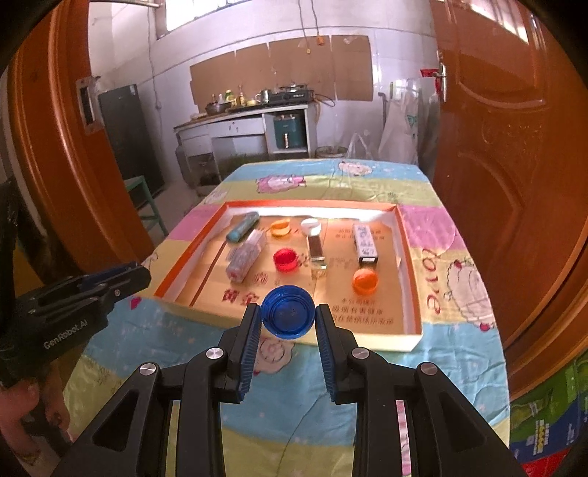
Estimate the orange cap near (365, 281)'s real width, not how big it looks in the image. (in centimeters)
=> Around 3.1 cm.
What's the depth of the white box in this frame in centimeters?
=> Around 28.8 cm.
If you stretched a string from the blue cap near (289, 312) straight to the white cap near (309, 225), how long would it be in centimeters?
=> Around 23.3 cm.
